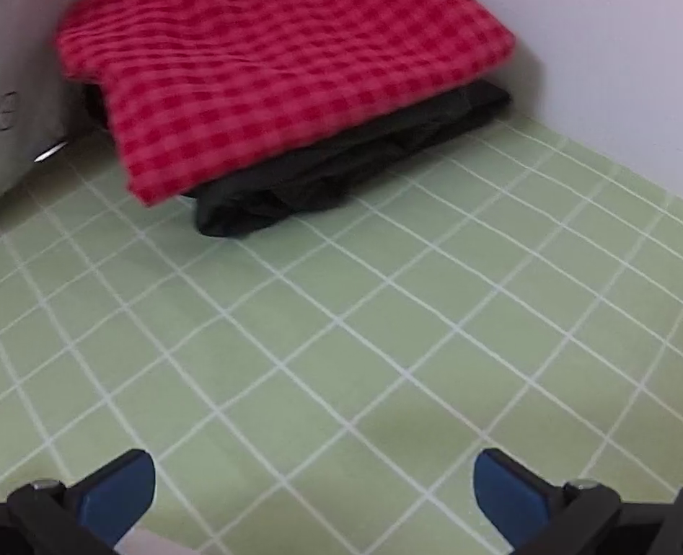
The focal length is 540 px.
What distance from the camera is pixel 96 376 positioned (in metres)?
0.249

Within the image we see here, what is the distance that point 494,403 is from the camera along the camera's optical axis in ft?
0.757

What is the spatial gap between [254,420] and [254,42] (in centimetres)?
22.1

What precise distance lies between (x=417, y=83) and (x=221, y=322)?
16.8 cm

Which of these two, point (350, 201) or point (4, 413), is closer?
point (4, 413)

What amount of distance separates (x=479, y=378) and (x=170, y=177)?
177 mm

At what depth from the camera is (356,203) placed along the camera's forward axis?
33.1cm

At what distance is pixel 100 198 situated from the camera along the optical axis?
0.355 meters

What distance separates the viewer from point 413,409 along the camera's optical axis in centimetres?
23.1

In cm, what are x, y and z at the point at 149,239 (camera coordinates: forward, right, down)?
(31.9, -11.8, -2.5)

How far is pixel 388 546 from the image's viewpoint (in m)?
0.189

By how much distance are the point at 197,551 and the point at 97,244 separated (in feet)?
0.684

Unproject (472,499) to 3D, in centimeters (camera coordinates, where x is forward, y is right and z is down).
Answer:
(20.0, 5.3, 8.9)

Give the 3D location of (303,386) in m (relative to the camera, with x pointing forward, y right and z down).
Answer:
(0.241, -0.017, 0.049)

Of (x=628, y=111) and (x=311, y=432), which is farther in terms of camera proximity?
(x=628, y=111)

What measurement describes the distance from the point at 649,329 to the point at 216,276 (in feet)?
0.782

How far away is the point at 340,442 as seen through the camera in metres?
0.221

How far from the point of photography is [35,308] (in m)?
0.284

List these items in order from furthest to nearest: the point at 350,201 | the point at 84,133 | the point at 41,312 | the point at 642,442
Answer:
the point at 84,133 → the point at 350,201 → the point at 41,312 → the point at 642,442

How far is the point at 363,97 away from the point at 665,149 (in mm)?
216

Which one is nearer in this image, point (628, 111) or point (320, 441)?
point (320, 441)

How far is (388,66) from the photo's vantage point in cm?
28.8

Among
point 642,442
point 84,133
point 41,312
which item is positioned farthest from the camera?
point 84,133
